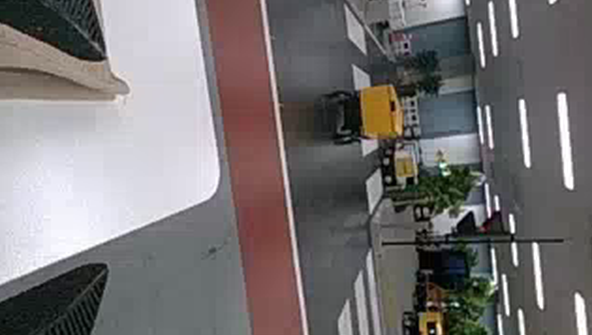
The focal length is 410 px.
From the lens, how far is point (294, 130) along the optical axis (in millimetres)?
3415

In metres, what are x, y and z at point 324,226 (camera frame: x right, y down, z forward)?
(0.267, 0.578, 4.040)

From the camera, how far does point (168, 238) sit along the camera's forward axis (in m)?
1.641

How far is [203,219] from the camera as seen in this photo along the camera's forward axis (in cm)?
191.9

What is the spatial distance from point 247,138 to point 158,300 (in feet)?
3.923

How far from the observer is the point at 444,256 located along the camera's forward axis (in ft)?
41.517

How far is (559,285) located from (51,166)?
7.635m

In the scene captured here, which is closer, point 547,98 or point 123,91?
point 123,91

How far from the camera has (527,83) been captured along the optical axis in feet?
23.449

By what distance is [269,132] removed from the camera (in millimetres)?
2862

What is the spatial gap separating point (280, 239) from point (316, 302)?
0.942m

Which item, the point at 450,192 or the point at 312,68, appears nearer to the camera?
the point at 312,68

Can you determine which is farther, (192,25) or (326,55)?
(326,55)

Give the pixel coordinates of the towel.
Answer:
(4, 44)

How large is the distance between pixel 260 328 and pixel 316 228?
1.441m

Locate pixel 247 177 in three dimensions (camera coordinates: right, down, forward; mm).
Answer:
(-297, 62, 2442)

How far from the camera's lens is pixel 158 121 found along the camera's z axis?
383 millimetres

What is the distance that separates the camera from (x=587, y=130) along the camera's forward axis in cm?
476.6
